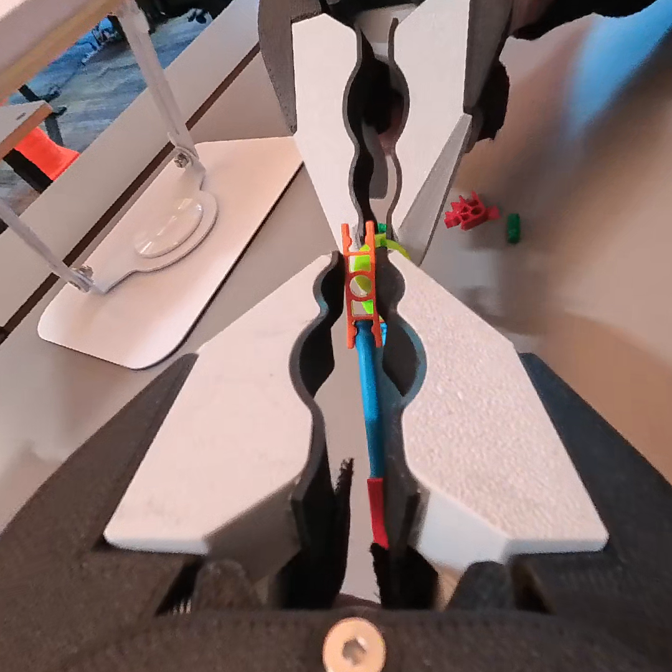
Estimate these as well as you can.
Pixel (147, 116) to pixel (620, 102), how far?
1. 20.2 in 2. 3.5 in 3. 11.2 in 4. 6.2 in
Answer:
1. 20.2 in
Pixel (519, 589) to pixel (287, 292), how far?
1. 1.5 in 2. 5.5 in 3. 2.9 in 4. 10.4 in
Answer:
3. 2.9 in
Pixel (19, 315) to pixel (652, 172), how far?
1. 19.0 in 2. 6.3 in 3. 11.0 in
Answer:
1. 19.0 in
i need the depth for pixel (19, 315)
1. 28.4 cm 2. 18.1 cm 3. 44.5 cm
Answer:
3. 44.5 cm
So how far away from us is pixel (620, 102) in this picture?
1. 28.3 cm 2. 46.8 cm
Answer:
1. 28.3 cm
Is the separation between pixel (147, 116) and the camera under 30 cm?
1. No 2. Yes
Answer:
1. No
